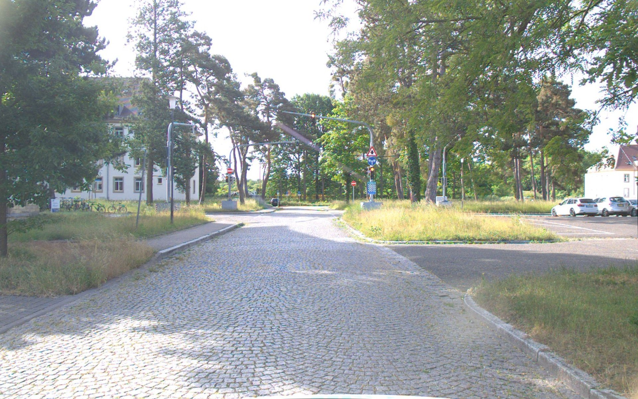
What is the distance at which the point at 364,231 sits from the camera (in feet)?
75.8

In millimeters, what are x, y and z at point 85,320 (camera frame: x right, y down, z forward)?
(-3115, 1540, 7014)

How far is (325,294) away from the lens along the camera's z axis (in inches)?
333

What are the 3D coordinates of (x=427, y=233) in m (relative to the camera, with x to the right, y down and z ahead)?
(3.72, 1.29, 19.41)

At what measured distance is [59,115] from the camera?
11488mm

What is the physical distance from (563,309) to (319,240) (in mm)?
13065

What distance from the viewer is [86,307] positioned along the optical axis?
8017 millimetres

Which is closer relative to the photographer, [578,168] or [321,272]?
[578,168]

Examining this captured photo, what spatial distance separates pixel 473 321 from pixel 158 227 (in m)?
16.0

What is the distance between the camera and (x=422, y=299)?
8.37m

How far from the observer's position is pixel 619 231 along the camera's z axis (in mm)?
22896

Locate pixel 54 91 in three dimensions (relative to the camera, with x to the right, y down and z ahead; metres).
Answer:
(-6.33, -2.33, 12.59)

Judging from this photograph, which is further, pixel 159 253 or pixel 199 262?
pixel 159 253

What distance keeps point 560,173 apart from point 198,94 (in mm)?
55048

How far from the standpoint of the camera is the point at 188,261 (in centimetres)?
1307

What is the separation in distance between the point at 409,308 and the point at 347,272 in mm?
3490

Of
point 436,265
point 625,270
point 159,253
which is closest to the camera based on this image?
point 625,270

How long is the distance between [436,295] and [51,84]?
9528 millimetres

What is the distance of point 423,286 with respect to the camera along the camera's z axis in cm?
969

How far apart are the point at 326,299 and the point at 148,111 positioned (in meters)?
47.7

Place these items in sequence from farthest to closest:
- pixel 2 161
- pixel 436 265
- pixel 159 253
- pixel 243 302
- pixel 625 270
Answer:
pixel 159 253 > pixel 436 265 > pixel 2 161 > pixel 625 270 > pixel 243 302

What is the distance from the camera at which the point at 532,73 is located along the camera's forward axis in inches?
343

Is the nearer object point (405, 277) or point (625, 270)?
point (625, 270)
